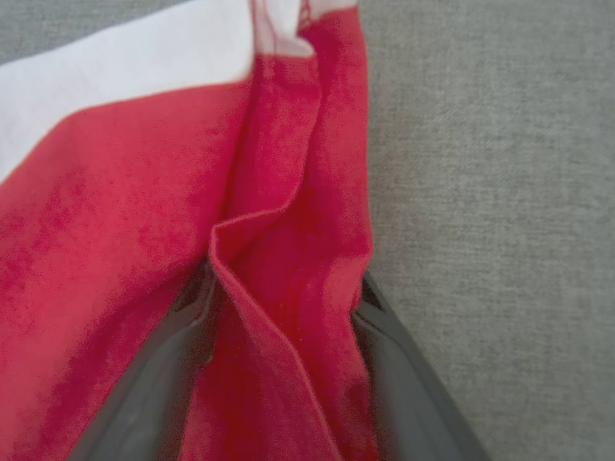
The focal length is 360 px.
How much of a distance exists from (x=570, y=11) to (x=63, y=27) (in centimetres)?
16.4

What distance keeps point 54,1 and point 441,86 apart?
138 mm

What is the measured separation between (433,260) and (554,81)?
62 mm

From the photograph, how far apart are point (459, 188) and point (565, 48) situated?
5.2 centimetres

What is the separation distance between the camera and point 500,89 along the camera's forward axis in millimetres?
106

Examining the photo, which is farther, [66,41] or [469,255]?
[66,41]

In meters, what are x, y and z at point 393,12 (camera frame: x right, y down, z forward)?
(0.026, -0.066, 0.113)

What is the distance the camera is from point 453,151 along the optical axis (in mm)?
104

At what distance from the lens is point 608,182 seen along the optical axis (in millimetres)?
100

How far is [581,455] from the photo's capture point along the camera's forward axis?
9.2 cm

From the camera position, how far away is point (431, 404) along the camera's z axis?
6.3cm

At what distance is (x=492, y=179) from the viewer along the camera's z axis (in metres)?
0.102

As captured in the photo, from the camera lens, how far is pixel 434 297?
0.099 meters

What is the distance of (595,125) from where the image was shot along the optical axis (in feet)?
0.336

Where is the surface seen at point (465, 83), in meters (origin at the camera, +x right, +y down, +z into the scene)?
(0.046, -0.043, 0.107)

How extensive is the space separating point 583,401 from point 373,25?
0.122 m

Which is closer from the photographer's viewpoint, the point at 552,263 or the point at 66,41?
the point at 552,263

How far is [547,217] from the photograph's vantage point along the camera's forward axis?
10.0 cm

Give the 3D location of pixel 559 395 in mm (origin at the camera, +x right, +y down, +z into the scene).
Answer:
(68, 44, 94)

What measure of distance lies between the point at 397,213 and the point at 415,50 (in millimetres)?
50
